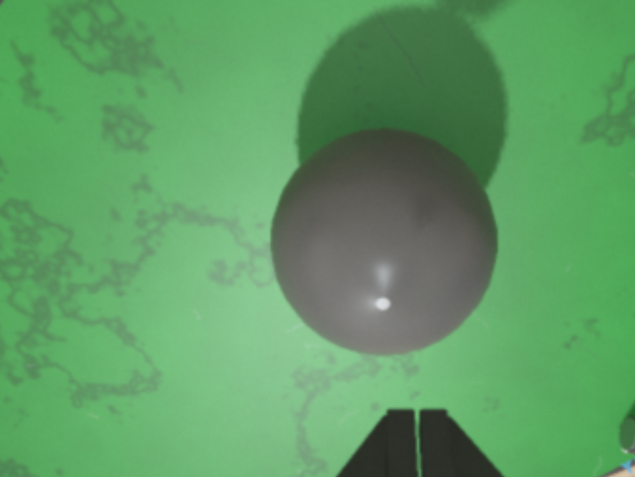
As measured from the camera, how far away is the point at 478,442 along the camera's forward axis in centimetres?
26.1

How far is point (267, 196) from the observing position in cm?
21.9

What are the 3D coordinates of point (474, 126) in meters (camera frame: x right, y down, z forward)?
(0.049, -0.035, 0.201)

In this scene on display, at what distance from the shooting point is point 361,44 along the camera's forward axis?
0.636 ft

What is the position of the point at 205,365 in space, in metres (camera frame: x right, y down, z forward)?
(-0.042, 0.049, 0.255)

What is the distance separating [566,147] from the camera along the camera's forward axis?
20.1 centimetres

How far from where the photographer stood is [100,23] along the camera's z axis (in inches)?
7.87

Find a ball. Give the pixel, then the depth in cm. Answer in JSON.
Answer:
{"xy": [384, 241], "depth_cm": 15.5}

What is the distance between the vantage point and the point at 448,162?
0.17m

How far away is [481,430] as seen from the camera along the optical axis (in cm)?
25.8

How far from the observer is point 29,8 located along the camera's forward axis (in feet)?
0.66
